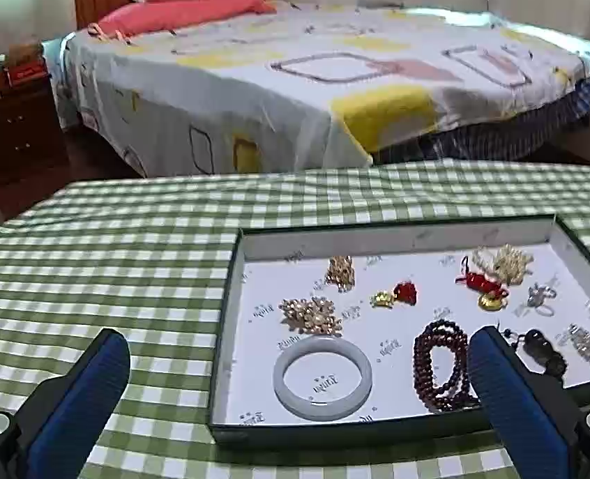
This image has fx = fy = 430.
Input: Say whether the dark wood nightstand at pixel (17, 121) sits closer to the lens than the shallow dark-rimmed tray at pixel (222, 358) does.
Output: Nope
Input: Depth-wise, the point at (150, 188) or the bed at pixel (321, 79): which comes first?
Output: I'd say the point at (150, 188).
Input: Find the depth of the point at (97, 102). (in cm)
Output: It's about 152.8 centimetres away.
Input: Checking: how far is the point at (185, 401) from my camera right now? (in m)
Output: 0.287 metres, roughly.
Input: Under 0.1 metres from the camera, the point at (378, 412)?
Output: Nope
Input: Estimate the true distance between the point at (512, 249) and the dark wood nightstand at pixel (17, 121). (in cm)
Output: Somewhere around 211.4 centimetres.
